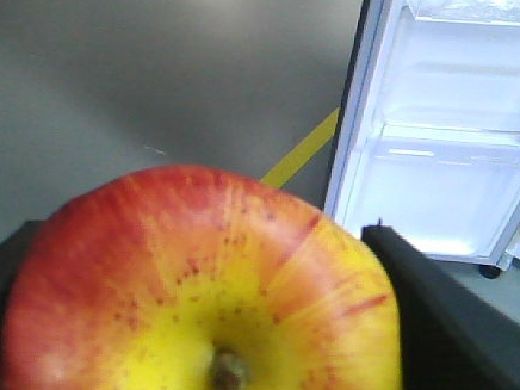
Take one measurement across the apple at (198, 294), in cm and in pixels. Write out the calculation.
Actual size: about 6.0 cm
Opposite edges: (10, 294), (394, 294)
Apparent size = 394 - 10 = 384 px
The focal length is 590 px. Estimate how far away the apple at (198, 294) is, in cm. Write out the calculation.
Distance from the camera = focal length * actual size / apparent size = 590 * 6.0 / 384 = 9.2 cm
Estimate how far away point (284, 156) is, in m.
1.603
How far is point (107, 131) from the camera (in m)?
1.675
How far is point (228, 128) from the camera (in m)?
1.694
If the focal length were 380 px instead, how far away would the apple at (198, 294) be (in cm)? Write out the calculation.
Distance from the camera = focal length * actual size / apparent size = 380 * 6.0 / 384 = 5.9 cm
